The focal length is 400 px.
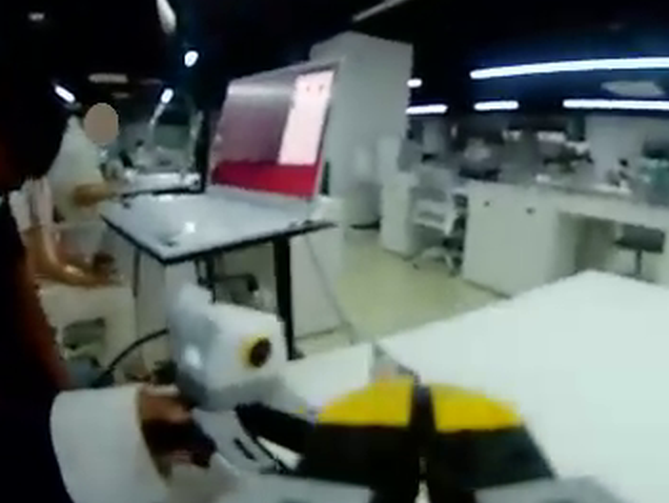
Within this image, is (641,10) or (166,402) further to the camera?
(641,10)

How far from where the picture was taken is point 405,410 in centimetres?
10.1

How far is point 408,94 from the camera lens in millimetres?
4619

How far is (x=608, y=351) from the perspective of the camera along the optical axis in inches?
19.80

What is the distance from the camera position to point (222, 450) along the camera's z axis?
223mm

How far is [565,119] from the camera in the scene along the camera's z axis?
4.137 metres

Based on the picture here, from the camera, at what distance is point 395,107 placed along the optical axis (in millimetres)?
4603

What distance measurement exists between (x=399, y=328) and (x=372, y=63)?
3.482 m

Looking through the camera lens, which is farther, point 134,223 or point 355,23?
point 355,23

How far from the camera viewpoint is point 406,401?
0.345ft

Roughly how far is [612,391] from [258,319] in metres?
0.445

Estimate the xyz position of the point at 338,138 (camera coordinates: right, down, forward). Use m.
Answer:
(0.019, -1.313, 4.546)

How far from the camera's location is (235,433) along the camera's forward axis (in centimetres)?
23.7

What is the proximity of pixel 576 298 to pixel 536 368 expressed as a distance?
34.8 cm

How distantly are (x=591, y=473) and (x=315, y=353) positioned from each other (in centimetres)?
180.9

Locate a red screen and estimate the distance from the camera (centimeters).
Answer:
(269, 132), 67.8 centimeters

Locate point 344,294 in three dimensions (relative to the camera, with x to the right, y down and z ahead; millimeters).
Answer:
(63, 304, 2843)

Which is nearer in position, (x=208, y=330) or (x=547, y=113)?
(x=208, y=330)
